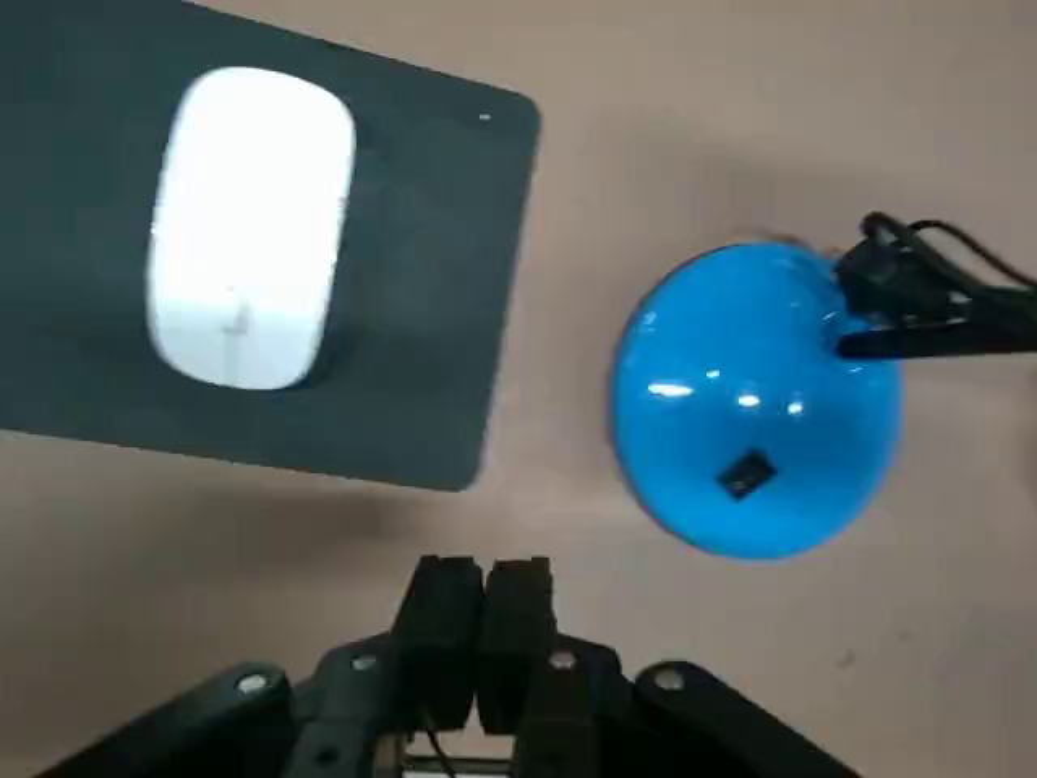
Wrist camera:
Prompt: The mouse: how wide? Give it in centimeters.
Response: around 6.2 centimeters

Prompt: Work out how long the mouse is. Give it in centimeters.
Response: around 11.3 centimeters

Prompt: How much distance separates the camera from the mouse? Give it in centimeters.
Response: around 21.5 centimeters

